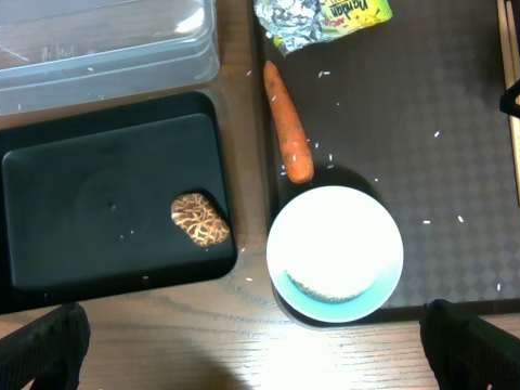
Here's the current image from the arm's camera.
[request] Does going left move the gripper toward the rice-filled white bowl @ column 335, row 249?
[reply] No.
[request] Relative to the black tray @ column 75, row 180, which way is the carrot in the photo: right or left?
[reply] right
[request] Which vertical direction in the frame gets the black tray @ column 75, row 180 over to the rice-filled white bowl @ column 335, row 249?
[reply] down
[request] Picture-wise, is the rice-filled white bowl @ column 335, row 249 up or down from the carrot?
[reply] down
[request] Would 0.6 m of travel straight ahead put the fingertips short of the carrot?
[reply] No.
